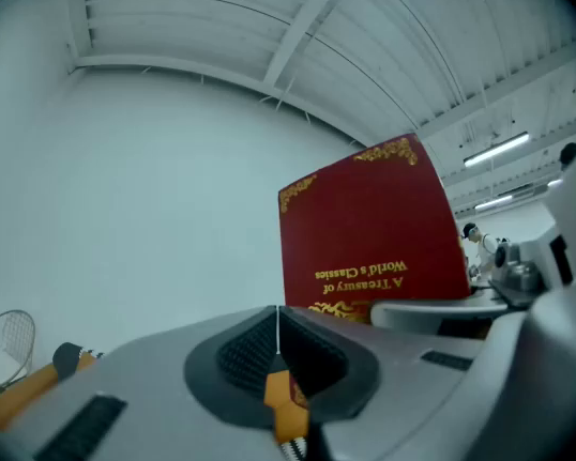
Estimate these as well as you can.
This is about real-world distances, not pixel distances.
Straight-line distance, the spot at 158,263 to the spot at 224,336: 89.1cm.
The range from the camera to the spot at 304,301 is 16.2cm.
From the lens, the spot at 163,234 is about 72.3cm away.
